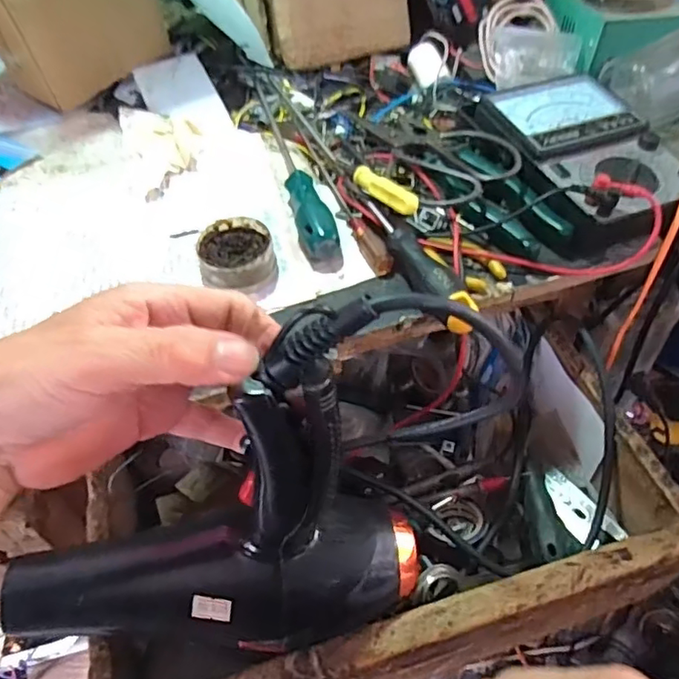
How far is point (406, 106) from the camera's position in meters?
0.55

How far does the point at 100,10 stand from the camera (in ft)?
1.73

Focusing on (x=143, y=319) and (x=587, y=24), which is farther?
(x=587, y=24)

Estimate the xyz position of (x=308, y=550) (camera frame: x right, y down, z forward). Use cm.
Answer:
(-1.7, 11.9, 32.9)

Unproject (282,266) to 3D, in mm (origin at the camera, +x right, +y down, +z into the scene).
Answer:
(-43, -56, 437)

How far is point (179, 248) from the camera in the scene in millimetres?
447

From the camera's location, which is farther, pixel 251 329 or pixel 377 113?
pixel 377 113

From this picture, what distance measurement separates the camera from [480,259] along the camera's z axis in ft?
1.39

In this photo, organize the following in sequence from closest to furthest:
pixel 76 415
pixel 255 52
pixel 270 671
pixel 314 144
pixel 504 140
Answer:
pixel 76 415 → pixel 270 671 → pixel 504 140 → pixel 314 144 → pixel 255 52

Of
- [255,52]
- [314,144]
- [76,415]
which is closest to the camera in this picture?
[76,415]

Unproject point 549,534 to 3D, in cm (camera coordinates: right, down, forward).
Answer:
(15.8, 14.7, 44.0)

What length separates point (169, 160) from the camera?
0.50 meters

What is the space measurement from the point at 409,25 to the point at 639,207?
325 millimetres

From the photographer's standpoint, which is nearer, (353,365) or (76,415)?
(76,415)

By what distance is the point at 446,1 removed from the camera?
558 millimetres

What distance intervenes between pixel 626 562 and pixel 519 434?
0.453 feet

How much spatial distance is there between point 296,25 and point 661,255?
0.40 m

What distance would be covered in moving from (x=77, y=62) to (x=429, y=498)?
518 millimetres

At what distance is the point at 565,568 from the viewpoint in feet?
1.19

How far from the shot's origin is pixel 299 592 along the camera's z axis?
32.7 cm

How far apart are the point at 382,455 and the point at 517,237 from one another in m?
0.23

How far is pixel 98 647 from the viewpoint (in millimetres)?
351

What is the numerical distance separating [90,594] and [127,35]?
50.4 centimetres
